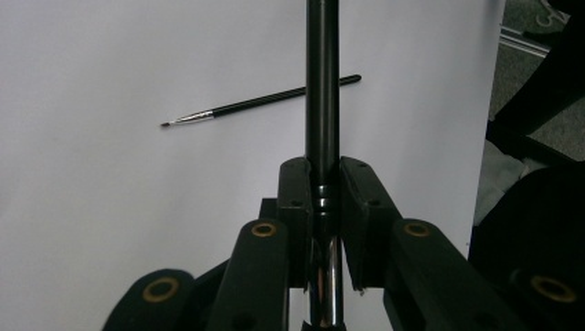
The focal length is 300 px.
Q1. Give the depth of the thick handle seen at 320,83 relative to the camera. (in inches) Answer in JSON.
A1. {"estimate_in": 3.5}

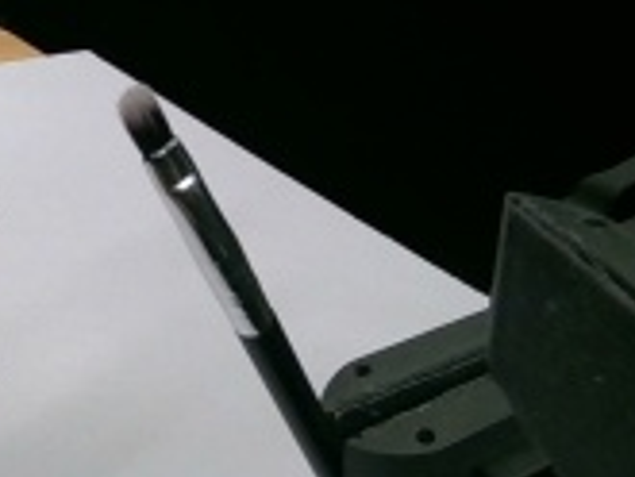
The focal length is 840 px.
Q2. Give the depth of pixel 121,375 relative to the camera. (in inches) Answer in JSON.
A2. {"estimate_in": 13.7}

